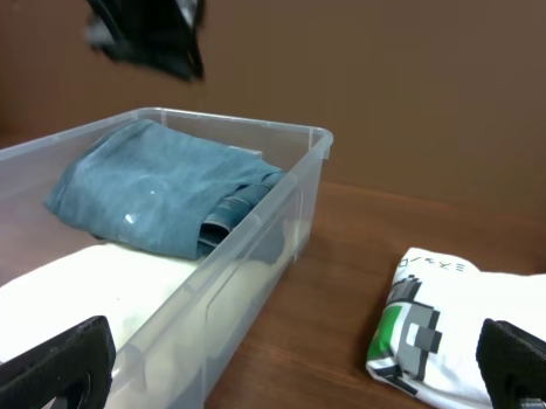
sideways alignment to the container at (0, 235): left 28.9 cm
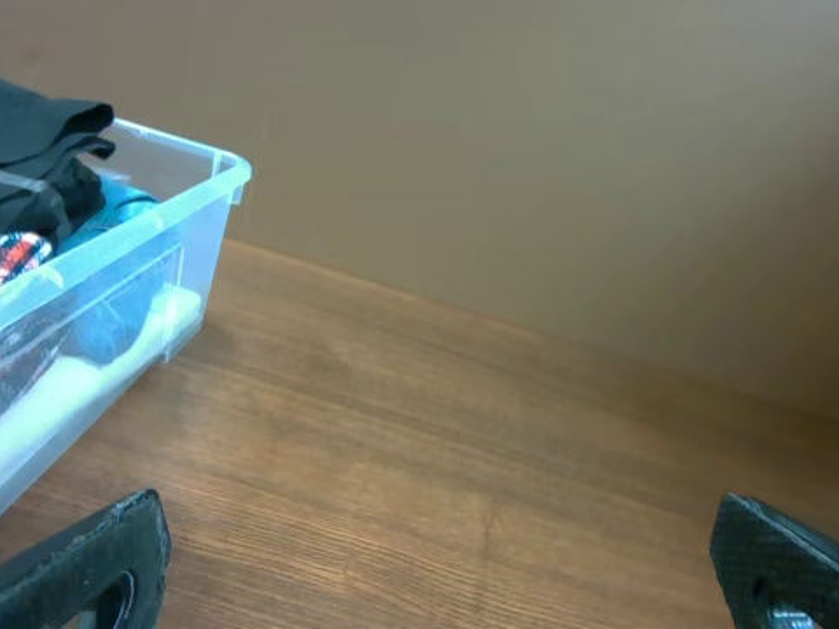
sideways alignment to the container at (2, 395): left 19.5 cm
